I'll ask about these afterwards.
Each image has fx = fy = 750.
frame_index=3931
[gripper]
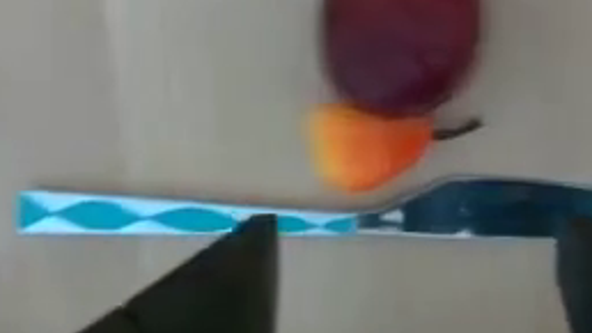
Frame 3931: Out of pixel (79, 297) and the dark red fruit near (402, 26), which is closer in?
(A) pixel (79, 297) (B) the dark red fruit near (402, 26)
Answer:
B
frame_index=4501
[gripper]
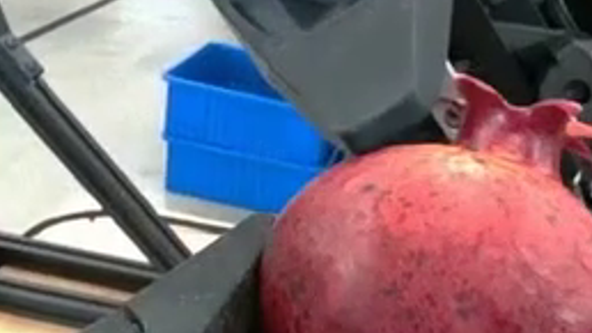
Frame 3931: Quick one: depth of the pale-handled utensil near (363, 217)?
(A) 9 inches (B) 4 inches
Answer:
A
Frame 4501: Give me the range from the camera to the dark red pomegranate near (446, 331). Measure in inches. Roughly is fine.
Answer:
3 inches.
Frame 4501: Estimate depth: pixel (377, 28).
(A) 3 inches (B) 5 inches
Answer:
B
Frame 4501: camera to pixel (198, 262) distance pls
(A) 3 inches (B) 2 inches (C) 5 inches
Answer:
A
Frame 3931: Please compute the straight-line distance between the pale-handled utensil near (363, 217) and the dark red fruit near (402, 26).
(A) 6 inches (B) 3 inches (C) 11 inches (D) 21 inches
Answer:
B
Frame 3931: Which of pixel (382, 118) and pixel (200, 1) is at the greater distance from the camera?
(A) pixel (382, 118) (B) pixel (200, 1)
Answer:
B
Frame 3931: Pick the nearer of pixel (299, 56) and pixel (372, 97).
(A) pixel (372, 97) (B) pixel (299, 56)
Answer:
A
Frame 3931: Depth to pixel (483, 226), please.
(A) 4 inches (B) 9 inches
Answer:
B
